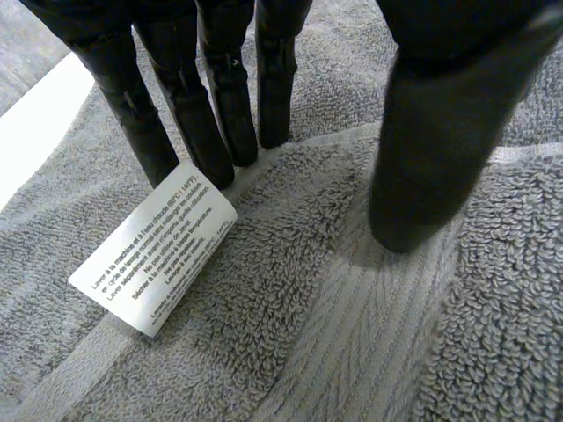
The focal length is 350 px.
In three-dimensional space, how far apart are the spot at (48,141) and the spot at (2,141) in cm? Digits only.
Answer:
10.8
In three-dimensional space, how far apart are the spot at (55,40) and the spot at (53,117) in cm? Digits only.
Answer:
20.8
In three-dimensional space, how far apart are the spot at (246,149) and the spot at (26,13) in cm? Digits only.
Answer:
51.1
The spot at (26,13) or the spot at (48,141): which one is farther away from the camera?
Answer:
spot at (26,13)
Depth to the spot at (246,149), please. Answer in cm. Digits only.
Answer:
15.5
